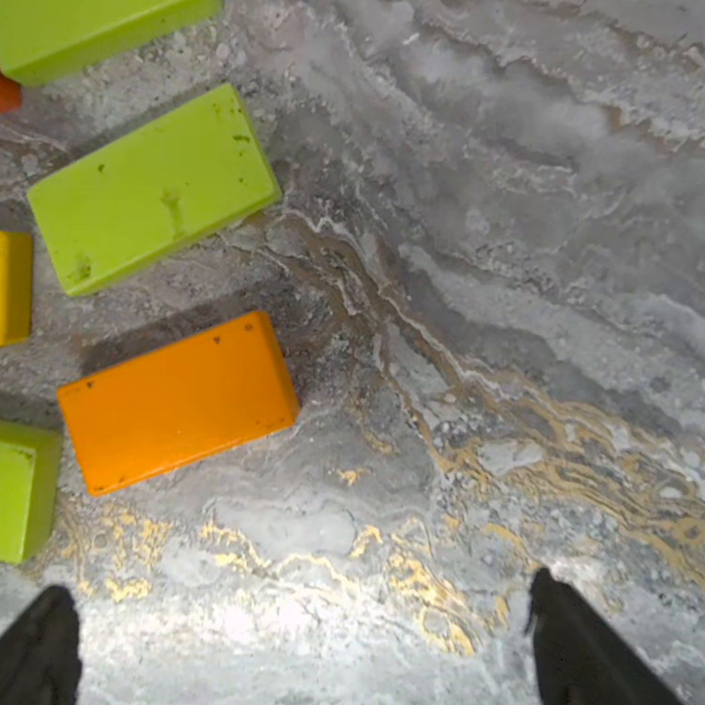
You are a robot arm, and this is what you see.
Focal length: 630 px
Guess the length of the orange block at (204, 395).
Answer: Approx. 6.0 cm
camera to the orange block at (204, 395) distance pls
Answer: Approx. 16.3 cm
